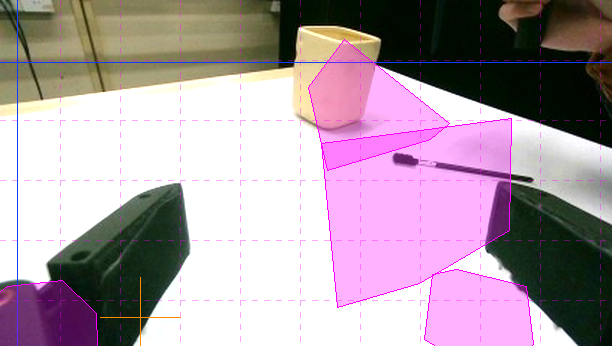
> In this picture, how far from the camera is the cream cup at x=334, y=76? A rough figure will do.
36 cm
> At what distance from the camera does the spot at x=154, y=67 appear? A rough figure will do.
146 cm
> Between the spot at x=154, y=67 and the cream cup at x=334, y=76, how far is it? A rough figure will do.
139 cm
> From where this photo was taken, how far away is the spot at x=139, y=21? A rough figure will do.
133 cm
